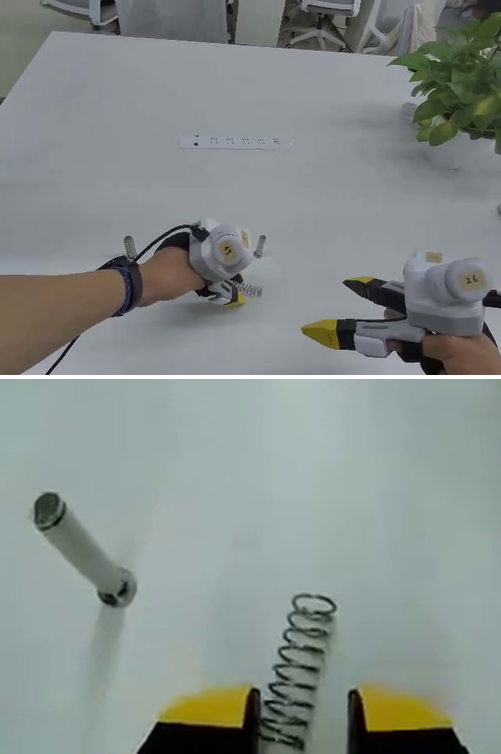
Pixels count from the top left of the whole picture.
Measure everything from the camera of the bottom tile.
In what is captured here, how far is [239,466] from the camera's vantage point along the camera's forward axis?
0.178 meters

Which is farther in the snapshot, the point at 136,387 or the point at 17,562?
the point at 136,387

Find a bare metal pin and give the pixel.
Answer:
[80,550]

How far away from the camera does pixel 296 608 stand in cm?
14.3

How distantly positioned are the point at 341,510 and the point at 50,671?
140 millimetres

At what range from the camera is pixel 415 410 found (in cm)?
18.2

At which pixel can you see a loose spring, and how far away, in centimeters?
[298,668], 13.3 centimeters

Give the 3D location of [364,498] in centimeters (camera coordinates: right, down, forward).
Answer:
(4.9, -2.9, 16.1)

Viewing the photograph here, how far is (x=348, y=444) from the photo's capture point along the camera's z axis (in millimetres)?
176

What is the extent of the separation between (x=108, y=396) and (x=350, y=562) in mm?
182

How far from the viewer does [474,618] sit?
0.428 ft

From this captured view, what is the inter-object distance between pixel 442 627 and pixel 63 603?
154 mm

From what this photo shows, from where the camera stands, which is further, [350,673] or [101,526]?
[101,526]

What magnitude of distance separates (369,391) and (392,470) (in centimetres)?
5.9

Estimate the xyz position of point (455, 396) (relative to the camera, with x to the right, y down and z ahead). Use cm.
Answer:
(11.6, -9.6, 18.5)

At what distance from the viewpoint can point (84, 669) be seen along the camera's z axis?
0.142 meters

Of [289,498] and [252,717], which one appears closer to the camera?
[252,717]

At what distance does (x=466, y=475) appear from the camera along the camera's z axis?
0.159 meters

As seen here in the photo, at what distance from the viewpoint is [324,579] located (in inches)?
5.79
